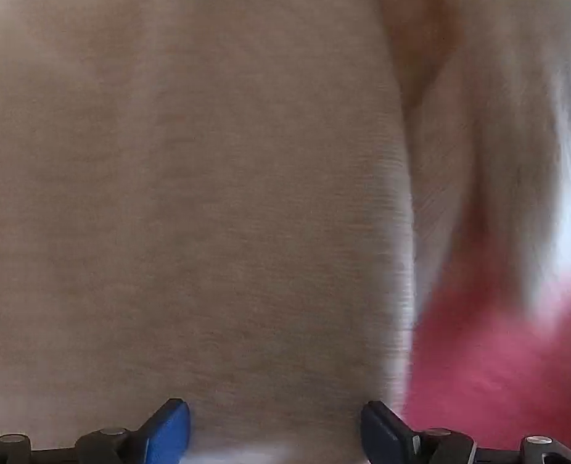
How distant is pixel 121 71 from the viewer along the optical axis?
0.160 metres

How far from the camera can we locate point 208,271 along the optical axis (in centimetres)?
14.2

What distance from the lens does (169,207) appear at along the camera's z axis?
0.483ft

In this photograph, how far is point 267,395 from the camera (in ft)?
0.444

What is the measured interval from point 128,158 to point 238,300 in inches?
2.46

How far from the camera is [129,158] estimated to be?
15.2 cm

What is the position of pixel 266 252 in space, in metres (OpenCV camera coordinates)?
(-0.006, 0.006, 0.143)

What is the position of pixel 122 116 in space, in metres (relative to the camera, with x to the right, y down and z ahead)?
(-0.058, -0.043, 0.156)

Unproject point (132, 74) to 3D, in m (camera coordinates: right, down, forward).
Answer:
(-0.056, -0.060, 0.160)

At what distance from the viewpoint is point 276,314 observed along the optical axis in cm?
13.9

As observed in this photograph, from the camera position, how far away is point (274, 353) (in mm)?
137

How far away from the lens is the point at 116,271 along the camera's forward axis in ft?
0.468

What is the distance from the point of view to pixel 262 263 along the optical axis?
14.2 centimetres
